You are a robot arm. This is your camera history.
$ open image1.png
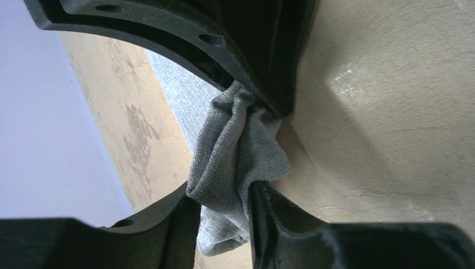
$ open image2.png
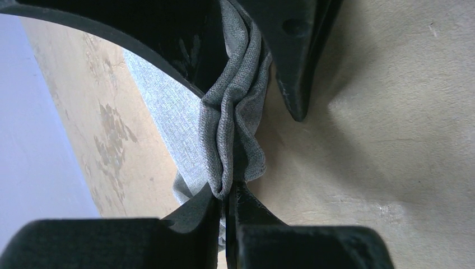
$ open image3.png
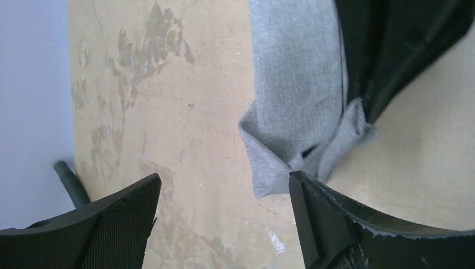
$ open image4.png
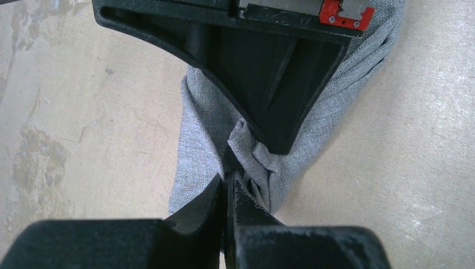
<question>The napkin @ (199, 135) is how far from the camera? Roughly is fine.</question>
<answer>151 mm</answer>
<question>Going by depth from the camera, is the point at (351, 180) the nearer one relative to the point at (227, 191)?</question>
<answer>nope</answer>
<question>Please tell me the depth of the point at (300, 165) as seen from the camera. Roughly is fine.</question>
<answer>162 mm</answer>
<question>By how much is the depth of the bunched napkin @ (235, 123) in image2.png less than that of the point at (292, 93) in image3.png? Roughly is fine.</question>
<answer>100 mm</answer>
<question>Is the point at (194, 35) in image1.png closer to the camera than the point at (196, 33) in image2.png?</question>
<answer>yep</answer>
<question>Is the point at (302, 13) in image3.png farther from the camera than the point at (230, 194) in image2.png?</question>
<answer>yep</answer>
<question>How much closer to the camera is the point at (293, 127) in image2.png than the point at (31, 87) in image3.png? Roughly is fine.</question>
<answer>297 mm</answer>
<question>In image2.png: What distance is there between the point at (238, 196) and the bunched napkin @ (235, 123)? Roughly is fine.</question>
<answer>37 mm</answer>
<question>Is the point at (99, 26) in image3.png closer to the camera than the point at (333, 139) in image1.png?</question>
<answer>nope</answer>
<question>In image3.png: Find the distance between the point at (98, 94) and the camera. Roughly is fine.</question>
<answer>427 mm</answer>
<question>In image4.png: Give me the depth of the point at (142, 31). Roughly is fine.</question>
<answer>90 mm</answer>
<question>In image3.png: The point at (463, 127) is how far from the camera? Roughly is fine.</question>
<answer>170 mm</answer>
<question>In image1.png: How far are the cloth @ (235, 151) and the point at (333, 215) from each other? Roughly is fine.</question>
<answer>80 mm</answer>
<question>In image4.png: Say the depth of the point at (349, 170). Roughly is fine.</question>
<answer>158 mm</answer>
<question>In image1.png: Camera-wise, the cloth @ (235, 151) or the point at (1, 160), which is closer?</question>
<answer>the cloth @ (235, 151)</answer>
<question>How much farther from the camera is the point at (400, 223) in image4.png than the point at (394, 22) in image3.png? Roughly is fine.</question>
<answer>49 mm</answer>
